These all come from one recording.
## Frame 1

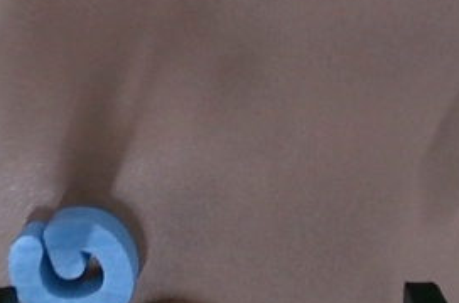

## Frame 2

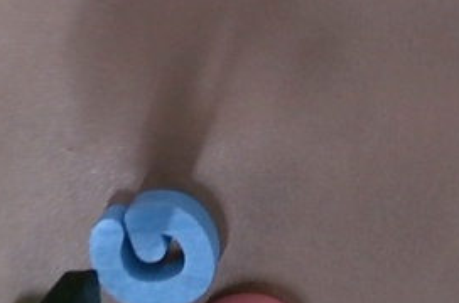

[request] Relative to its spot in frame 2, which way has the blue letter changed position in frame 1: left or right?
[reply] left
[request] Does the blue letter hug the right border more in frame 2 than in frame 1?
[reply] yes
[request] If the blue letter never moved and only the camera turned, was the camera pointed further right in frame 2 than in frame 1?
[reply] no
